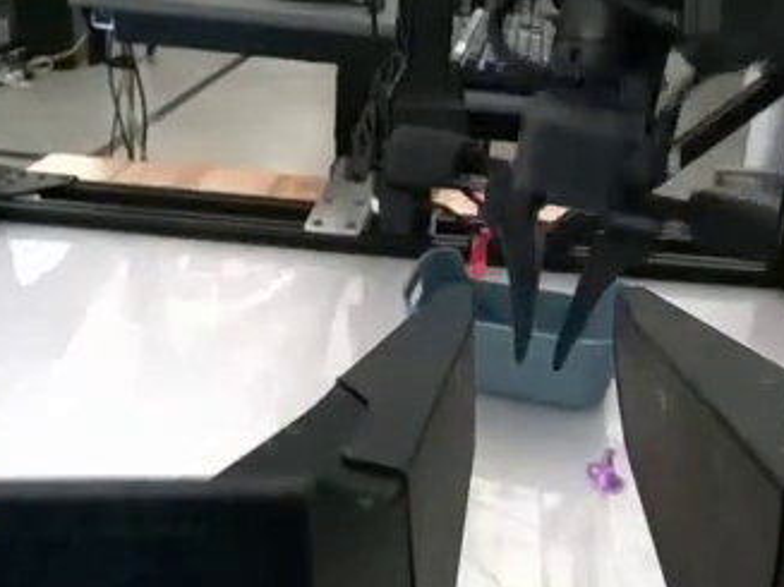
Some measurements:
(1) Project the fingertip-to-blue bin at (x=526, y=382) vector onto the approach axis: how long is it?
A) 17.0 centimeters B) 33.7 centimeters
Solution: B
